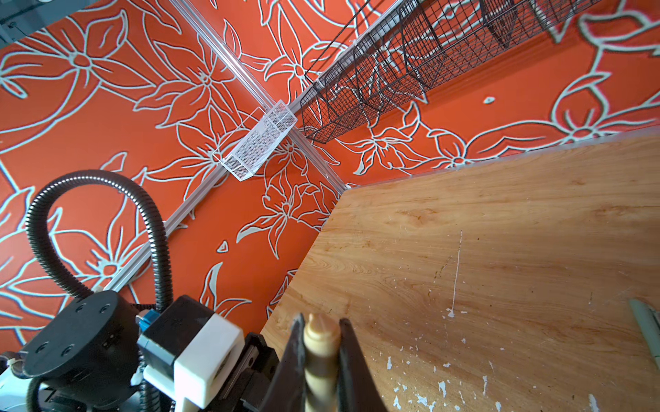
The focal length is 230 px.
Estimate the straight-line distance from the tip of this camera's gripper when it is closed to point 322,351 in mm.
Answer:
20

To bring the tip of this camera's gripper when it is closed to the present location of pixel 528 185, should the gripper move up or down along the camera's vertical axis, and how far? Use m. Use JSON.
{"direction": "up", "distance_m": 0.075}

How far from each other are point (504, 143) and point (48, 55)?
1143 mm

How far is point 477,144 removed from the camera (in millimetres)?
584

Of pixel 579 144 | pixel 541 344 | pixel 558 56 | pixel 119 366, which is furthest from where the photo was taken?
pixel 579 144

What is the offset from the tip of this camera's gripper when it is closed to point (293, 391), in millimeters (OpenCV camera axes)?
(-7, -3, -33)

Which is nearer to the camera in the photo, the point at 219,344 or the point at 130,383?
the point at 219,344

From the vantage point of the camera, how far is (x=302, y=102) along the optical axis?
765 millimetres

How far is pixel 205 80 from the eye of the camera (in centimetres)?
78.8

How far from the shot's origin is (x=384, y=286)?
0.543m

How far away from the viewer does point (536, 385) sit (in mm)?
287

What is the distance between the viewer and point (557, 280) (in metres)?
0.337

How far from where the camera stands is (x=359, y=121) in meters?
0.570

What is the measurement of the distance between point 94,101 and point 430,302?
94.8 centimetres

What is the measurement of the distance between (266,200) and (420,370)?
26.25 inches

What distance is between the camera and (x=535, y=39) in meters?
0.399

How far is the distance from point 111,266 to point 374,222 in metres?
0.740

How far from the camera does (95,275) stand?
593 millimetres

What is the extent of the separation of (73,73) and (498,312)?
1.070 meters

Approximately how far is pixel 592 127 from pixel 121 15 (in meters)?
1.184

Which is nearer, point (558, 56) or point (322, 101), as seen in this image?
point (558, 56)

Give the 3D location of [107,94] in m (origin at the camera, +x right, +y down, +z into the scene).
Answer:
(-0.594, -0.272, 0.639)

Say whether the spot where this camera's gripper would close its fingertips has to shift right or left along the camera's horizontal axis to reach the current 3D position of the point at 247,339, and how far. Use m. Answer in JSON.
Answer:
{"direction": "left", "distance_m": 0.067}

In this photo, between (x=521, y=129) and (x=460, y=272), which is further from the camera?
(x=521, y=129)

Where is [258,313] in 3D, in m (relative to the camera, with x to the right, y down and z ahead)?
(-0.226, 0.378, 0.815)

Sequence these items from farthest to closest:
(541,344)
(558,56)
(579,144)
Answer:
1. (579,144)
2. (558,56)
3. (541,344)

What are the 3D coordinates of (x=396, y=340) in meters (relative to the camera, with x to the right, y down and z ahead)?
(0.142, 0.253, 0.442)
